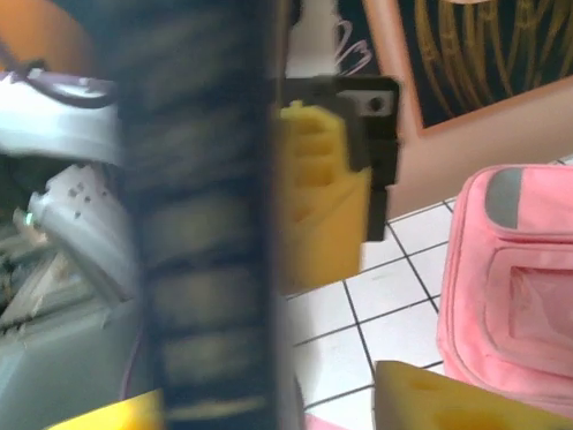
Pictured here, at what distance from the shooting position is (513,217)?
438 millimetres

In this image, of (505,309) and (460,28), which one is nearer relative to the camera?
(505,309)

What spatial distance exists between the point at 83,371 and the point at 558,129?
88.5 cm

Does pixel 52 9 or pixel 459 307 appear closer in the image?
pixel 459 307

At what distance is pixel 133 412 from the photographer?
0.235ft

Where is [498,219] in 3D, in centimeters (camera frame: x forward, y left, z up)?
(44.2, -21.0, -0.5)

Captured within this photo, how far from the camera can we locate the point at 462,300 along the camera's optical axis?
1.327 ft

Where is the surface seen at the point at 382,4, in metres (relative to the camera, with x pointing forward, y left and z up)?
(0.665, -0.141, 0.310)

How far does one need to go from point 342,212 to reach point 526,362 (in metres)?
0.30

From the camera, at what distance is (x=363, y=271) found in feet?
2.22

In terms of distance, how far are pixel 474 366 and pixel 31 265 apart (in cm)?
115.7

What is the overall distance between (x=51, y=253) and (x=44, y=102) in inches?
36.30

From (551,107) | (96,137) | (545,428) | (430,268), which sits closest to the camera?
(545,428)

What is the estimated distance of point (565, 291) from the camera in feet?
1.21

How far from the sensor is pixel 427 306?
0.57 meters

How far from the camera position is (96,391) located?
26.04 inches

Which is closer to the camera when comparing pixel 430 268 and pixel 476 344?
pixel 476 344

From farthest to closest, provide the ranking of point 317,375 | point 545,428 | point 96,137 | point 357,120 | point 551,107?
point 551,107
point 317,375
point 96,137
point 357,120
point 545,428

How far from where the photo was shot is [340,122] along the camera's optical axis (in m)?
0.14

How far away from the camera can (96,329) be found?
2.635ft

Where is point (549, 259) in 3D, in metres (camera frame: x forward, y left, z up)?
(0.388, -0.230, -0.039)

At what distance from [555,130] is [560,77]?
3.58 inches

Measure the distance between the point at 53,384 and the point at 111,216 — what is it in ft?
1.34
